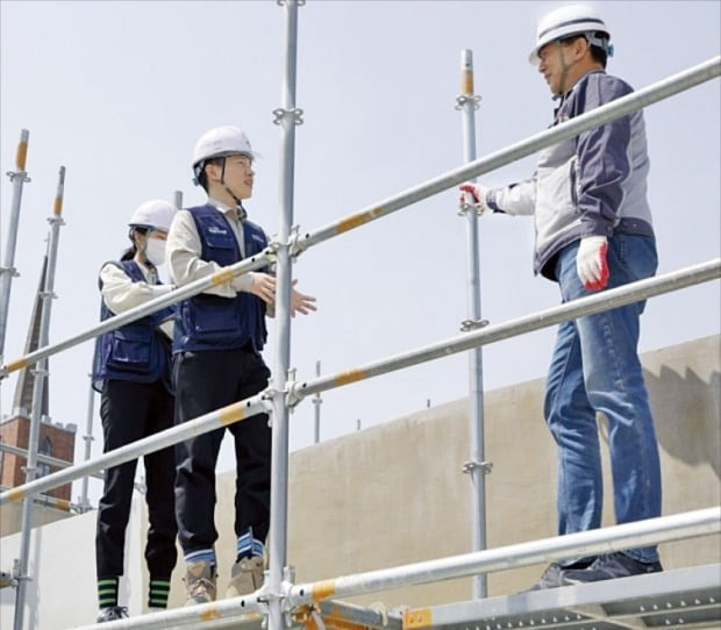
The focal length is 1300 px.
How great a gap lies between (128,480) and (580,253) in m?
1.94

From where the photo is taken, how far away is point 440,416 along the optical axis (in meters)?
4.82

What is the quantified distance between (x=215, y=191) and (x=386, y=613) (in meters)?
1.66

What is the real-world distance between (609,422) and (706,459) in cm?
100

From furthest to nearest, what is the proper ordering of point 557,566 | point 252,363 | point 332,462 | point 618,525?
point 332,462 > point 252,363 > point 557,566 > point 618,525

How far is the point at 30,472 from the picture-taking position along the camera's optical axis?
19.6ft

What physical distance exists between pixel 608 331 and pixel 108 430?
6.47ft

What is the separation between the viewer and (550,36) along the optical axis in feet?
11.6

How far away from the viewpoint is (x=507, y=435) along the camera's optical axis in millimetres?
4566

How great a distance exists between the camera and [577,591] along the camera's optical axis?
2.74 m

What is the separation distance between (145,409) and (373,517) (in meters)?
1.03

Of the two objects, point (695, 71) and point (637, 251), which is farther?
point (637, 251)

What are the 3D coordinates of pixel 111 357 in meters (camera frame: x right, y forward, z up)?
(-0.86, 4.51, -0.15)

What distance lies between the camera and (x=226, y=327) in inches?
157

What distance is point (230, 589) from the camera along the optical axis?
3729 millimetres

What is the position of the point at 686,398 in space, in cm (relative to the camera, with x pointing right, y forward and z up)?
(102, 407, -26)

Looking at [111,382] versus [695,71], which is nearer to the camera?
[695,71]

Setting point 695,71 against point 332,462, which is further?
point 332,462

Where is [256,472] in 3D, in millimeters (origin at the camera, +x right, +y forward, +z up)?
(-316, 3963, -479)

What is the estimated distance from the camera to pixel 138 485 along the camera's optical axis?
7488mm

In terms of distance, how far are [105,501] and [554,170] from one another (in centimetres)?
194

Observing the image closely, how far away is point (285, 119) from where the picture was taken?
374 centimetres

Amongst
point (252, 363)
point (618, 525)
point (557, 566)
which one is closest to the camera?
point (618, 525)
